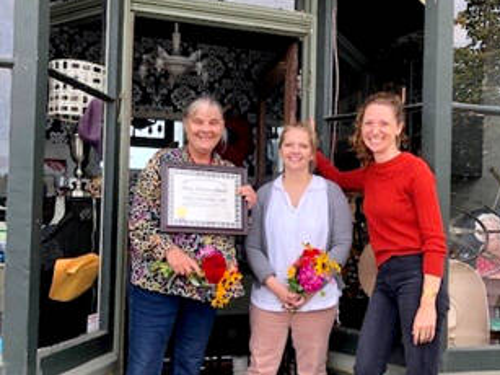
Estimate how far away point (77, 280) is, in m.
3.039
